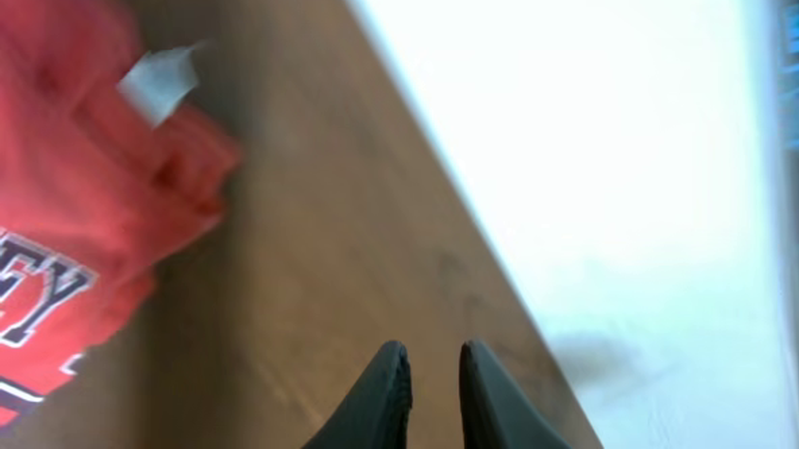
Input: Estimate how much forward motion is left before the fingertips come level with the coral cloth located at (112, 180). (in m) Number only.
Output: 0.156
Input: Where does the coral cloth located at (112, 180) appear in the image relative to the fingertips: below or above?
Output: above
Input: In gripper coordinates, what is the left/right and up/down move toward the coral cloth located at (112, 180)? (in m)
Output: left by 0.182 / down by 0.022
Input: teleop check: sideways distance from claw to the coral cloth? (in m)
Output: left by 0.182
